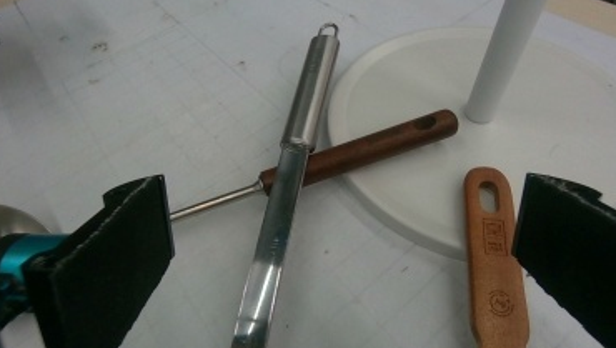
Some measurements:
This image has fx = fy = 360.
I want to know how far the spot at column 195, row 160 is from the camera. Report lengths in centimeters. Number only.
25.9
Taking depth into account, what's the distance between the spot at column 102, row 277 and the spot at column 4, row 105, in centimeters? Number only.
34.9
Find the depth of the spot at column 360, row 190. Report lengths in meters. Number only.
0.221
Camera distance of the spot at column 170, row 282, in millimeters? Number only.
207
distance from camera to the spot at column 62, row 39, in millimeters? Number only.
370
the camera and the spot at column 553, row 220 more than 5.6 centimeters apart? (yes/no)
yes
